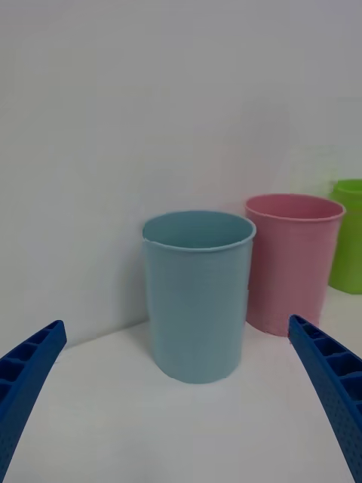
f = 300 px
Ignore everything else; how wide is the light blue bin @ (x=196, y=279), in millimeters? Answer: That'd be about 144mm.
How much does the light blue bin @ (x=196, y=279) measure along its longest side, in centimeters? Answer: 26.5cm or so.
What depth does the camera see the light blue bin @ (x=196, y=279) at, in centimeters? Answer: Close to 36.6cm.
